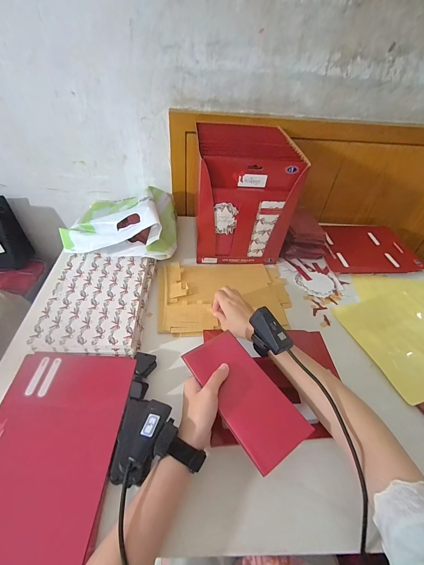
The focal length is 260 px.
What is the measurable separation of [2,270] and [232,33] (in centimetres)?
85.7

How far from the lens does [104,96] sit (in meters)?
0.64

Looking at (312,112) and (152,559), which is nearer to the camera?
(152,559)

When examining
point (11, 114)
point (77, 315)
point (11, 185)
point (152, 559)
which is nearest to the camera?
point (152, 559)

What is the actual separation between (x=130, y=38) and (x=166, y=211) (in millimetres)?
343

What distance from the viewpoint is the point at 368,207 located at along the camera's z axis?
86.6 cm

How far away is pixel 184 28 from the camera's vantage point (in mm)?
577

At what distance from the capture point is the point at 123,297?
0.51 m

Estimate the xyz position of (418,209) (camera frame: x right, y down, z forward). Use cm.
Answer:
(66.7, -22.7, 87.7)

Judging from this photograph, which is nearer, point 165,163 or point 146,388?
point 146,388

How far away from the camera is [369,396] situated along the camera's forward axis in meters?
0.43

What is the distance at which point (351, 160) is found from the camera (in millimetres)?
748

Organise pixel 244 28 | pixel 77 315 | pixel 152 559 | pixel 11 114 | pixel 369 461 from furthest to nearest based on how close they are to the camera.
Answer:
pixel 11 114 → pixel 244 28 → pixel 77 315 → pixel 369 461 → pixel 152 559

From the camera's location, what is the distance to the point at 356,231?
801 mm

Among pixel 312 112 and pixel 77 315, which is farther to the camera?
pixel 312 112

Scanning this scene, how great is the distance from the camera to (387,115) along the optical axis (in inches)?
27.66

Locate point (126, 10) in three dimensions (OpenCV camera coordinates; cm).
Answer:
(-16.9, -52.6, 55.2)

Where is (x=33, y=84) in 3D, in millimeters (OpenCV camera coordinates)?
(-402, -439, 616)

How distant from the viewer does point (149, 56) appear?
1.966ft

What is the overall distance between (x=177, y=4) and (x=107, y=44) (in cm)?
16.2

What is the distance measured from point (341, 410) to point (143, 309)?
1.230 feet

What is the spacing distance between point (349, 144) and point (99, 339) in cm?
76.1

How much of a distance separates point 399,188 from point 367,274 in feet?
1.22
